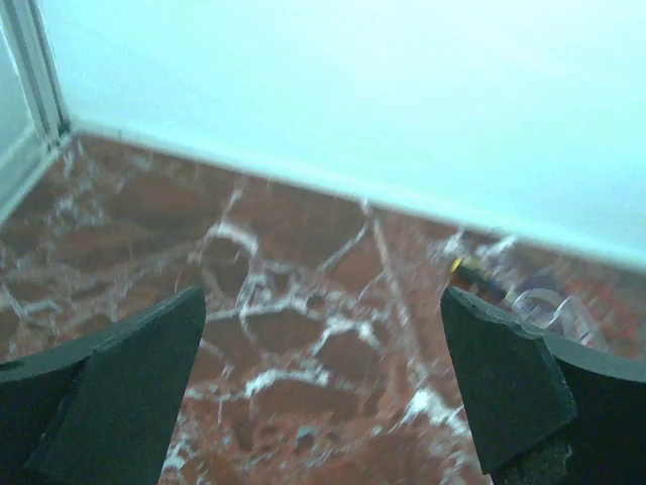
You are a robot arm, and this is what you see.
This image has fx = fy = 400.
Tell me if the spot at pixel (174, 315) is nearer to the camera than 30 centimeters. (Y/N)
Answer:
Y.
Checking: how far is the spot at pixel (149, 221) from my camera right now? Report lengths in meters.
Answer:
0.460 meters.
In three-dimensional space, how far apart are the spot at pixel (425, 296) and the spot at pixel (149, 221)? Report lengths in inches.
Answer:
13.7 inches.
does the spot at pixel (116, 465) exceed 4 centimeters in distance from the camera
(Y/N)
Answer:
Y.
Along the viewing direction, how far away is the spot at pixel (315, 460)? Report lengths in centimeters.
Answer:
35.0 centimeters.
